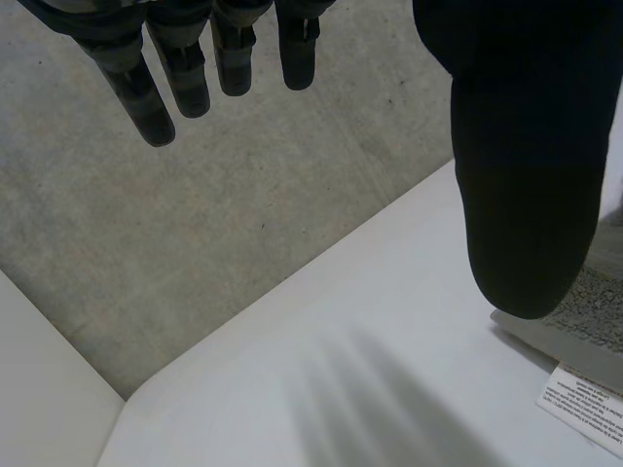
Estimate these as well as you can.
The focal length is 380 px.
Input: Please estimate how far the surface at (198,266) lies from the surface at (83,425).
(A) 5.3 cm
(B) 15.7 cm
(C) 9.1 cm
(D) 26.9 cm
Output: D
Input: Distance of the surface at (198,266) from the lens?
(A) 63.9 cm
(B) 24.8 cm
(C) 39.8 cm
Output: A
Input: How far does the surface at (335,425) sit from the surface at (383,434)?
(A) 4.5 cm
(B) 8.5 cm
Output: A
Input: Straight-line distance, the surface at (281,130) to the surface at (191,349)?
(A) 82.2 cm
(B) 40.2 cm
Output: B
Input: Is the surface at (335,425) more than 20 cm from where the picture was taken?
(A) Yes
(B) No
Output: A
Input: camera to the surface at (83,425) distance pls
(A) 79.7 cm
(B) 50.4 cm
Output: B
